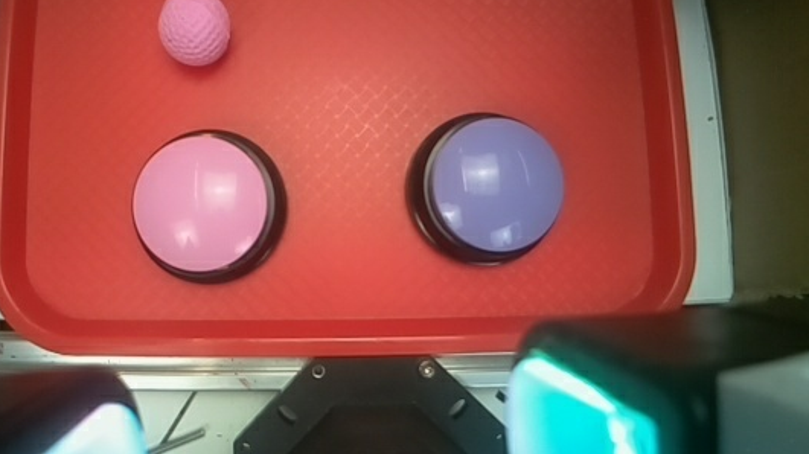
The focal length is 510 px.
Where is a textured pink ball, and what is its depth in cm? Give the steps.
Position in the image: (197, 28)
Edges: (157, 27), (230, 27)
Apparent span = 230 - 157 = 73 px
True span ≈ 4.2 cm
Depth = focal length · true span / apparent span = 510 · 4.2 / 73 = 29.3 cm
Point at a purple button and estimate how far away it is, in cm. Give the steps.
Position in the image: (492, 183)
Edges: (449, 129), (536, 241)
Apparent span = √((536 - 449)² + (241 - 129)²) = 142 px
True span ≈ 7.7 cm
Depth = focal length · true span / apparent span = 510 · 7.7 / 142 = 27.7 cm
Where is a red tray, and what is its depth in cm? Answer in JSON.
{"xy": [631, 75], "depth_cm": 30.7}
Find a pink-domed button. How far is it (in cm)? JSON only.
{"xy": [206, 204], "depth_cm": 26.6}
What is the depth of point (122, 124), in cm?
29.9
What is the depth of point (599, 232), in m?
0.299
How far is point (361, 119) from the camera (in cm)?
30.1
